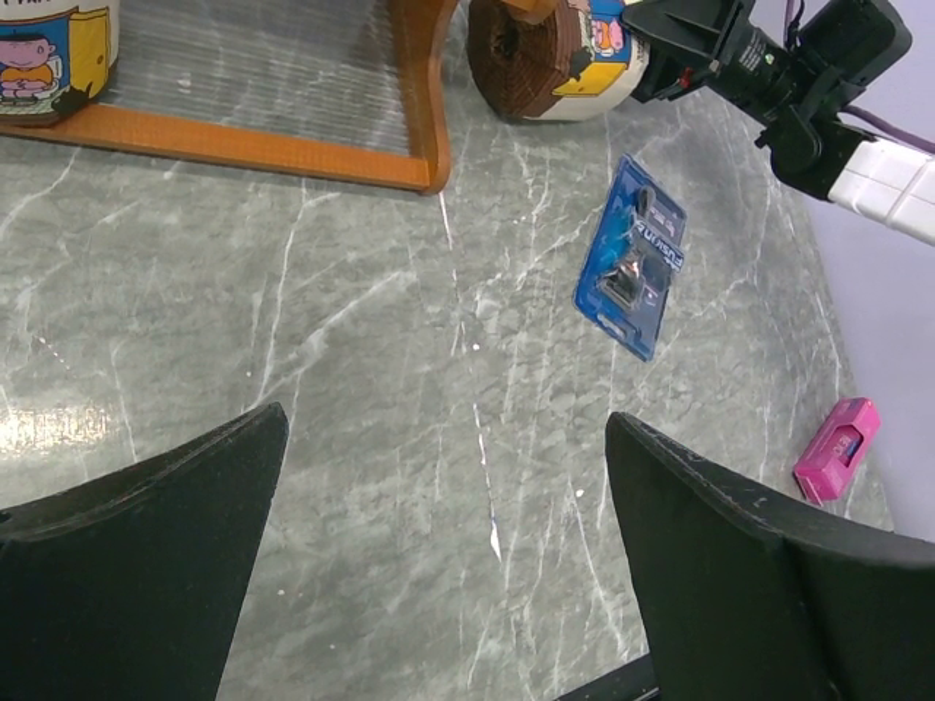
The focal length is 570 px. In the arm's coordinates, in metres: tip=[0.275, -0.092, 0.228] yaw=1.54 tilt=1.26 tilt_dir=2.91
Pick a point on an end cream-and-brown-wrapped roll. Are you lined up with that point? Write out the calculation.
End cream-and-brown-wrapped roll: pixel (570, 66)
Spot straight below the gripper: (254, 485)
Gap right in the image ≈ 0.169 m
Gap up in the image ≈ 0.311 m
Image right, in the arm's axes = (cos(yaw), sin(yaw)) = (cos(1.54), sin(1.54)) = (0.031, 1.000)
Image up, in the arm's axes = (-sin(yaw), cos(yaw)) = (-1.000, 0.031)
Move = gap right × image right + gap up × image up = 0.169 × (0.031, 1.000) + 0.311 × (-1.000, 0.031) = (-0.306, 0.179) m
Target = tip + move = (0.275, -0.092) + (-0.306, 0.179) = (-0.031, 0.087) m
Length of the move = √((-0.306)² + 0.179²) = 0.355 m
Lined up (within 0.02 m)? 0.355 ≥ 0.02, so no
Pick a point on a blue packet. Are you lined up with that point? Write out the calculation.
Blue packet: pixel (634, 262)
Spot straight below the gripper: (254, 485)
Gap right in the image ≈ 0.303 m
Gap up in the image ≈ 0.216 m
Image right, in the arm's axes = (cos(yaw), sin(yaw)) = (cos(1.54), sin(1.54)) = (0.031, 1.000)
Image up, in the arm's axes = (-sin(yaw), cos(yaw)) = (-1.000, 0.031)
Move = gap right × image right + gap up × image up = 0.303 × (0.031, 1.000) + 0.216 × (-1.000, 0.031) = (-0.207, 0.310) m
Target = tip + move = (0.275, -0.092) + (-0.207, 0.310) = (0.068, 0.218) m
Length of the move = √((-0.207)² + 0.310²) = 0.373 m
Lined up (within 0.02 m)? 0.373 ≥ 0.02, so no
